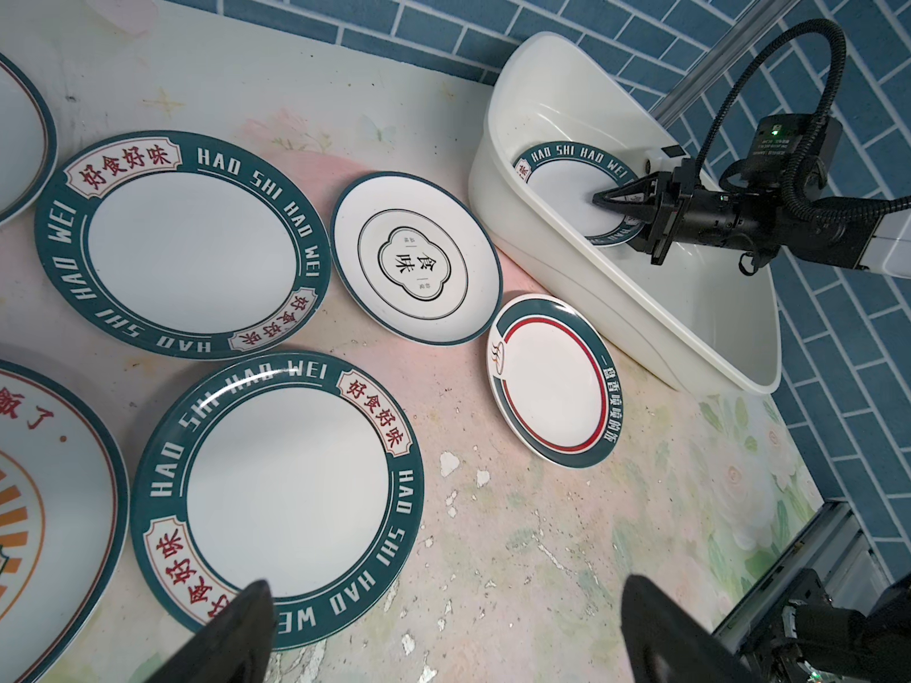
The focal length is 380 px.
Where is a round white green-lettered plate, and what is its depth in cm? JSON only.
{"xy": [553, 375], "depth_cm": 42.0}
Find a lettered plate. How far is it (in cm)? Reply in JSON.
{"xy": [181, 240], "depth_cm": 28.7}
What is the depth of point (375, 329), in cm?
34.2
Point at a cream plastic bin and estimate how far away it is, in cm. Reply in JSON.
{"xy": [549, 98], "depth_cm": 52.4}
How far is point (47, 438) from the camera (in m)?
0.217
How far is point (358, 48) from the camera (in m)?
0.462
